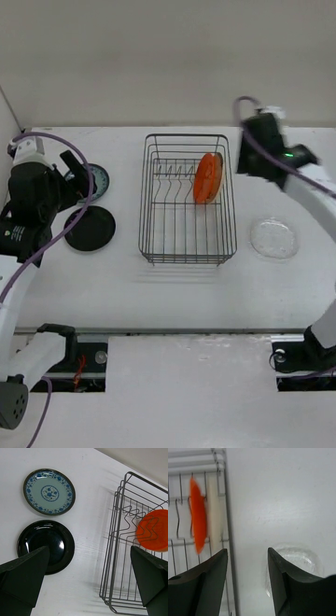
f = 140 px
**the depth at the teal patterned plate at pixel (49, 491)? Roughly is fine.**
~16 inches

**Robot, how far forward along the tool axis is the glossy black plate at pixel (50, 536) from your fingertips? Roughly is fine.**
~6 inches

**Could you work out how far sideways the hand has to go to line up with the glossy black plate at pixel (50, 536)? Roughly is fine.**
left: 5 inches

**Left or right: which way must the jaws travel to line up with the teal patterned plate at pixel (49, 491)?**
left

